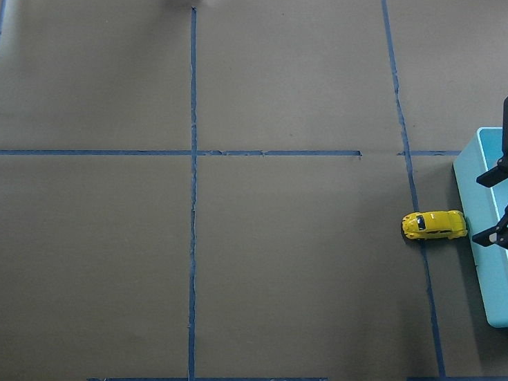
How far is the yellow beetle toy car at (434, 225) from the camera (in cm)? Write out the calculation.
Endpoints: (402, 225), (466, 225)
Actual size ≈ 10.5 cm
Size in pixels = 466 - 402 = 64 px
Focal length ≈ 480 px
Depth = focal length * actual size / size in pixels = 480 * 10.5 / 64 = 78.8 cm
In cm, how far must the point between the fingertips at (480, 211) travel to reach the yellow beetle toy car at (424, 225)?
18.1
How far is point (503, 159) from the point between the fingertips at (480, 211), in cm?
7.1
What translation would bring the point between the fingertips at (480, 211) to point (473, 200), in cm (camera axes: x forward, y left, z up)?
19.1, -9.7, 1.7
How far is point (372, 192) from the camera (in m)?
0.88
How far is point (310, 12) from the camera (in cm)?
101.6
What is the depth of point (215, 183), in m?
0.88
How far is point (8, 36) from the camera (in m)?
0.98
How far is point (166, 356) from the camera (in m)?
0.77
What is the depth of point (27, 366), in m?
0.76
